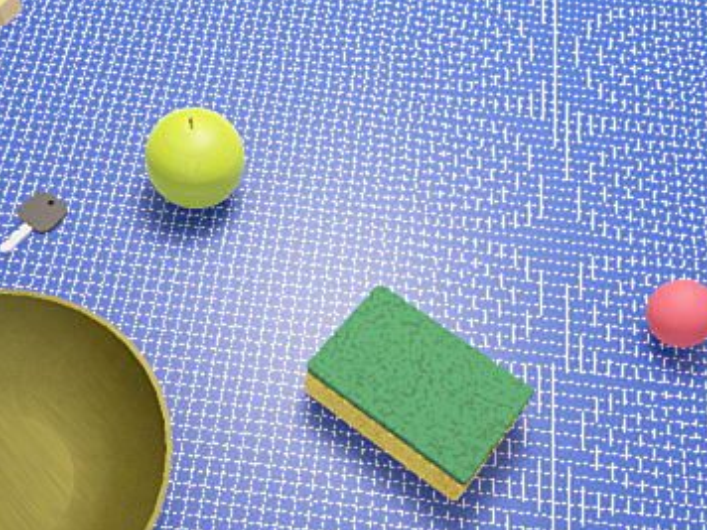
Query: What's the camera's distance to the sponge seen at (x=416, y=390)? Use cm.
Result: 48.9
Query: Looking from the camera, how much further away is the point at (x=523, y=18) than the point at (x=58, y=457)? Use cm.
Result: 21.0
Query: Based on this photo, what's the distance between the sponge seen at (x=416, y=390) and the point at (x=74, y=437)? Use cm.
Result: 18.8
Query: Find the distance between the point at (x=257, y=314) and the camera. Use cm.
Result: 54.3
Query: The point at (x=390, y=257) vs the point at (x=78, y=372), which is nearer the lens?
Result: point at (x=78, y=372)
